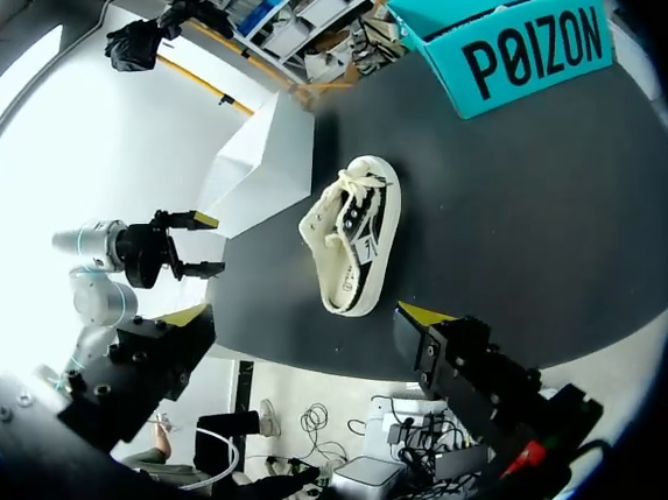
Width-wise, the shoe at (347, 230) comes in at 13.7 centimeters.
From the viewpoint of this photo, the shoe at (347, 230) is 31.1 centimeters away.
